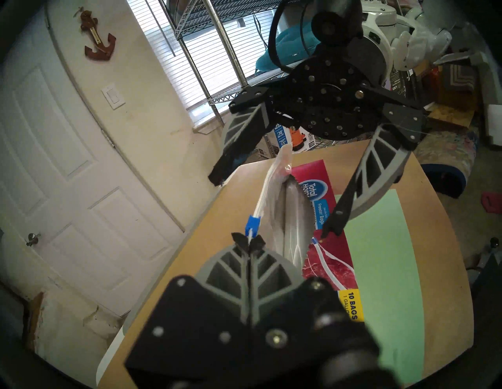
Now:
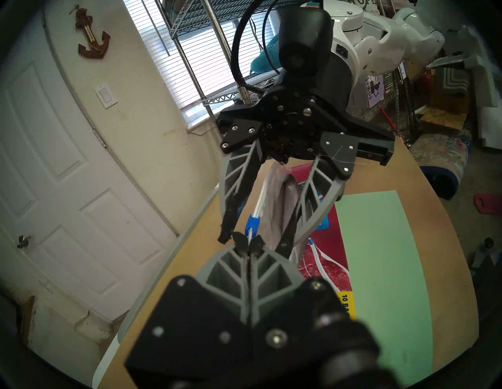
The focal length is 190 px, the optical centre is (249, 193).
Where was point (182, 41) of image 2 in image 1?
[187, 41]
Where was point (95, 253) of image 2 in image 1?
[104, 249]
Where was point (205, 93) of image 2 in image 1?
[211, 93]
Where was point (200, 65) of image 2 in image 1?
[205, 65]
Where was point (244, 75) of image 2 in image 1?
[249, 74]
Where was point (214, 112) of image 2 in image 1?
[220, 111]
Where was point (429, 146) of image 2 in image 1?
[437, 143]
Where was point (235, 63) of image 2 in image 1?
moved
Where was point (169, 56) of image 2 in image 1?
[175, 57]
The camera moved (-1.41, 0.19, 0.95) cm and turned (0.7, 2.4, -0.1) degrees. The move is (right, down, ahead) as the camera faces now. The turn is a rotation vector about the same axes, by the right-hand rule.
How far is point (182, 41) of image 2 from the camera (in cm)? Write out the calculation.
Same point in image 1: (187, 41)
Lens distortion: too large to triangulate
Depth ≈ 93.9 cm
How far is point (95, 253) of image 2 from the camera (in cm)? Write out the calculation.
Same point in image 1: (104, 249)
Lens distortion: too large to triangulate
Depth ≈ 99.8 cm
